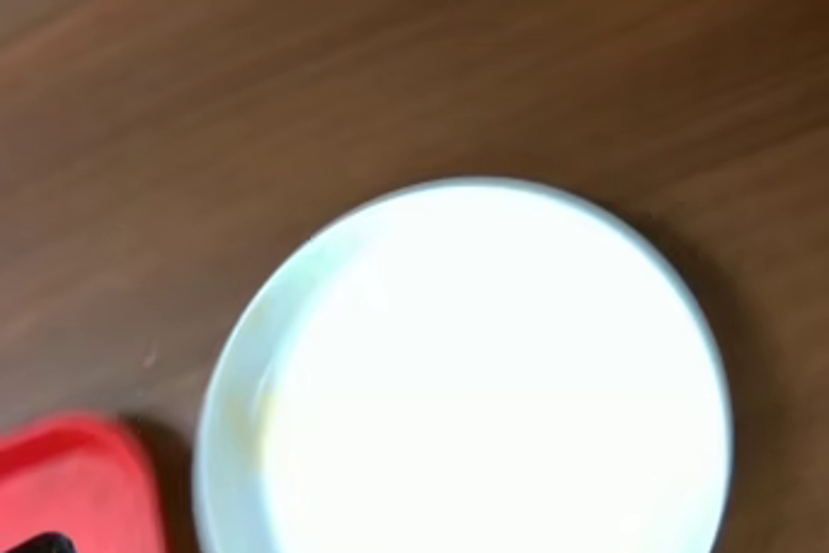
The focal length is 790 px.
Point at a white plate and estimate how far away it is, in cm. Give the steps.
Position in the image: (461, 437)
Opposite edges: (197, 451), (730, 451)
Size in pixels = 730 - 197 = 533 px
Actual size: about 18.5 cm
Distance = focal length * actual size / size in pixels = 790 * 18.5 / 533 = 27.4 cm
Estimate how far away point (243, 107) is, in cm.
36.9
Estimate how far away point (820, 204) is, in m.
0.280
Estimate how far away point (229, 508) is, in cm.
28.2
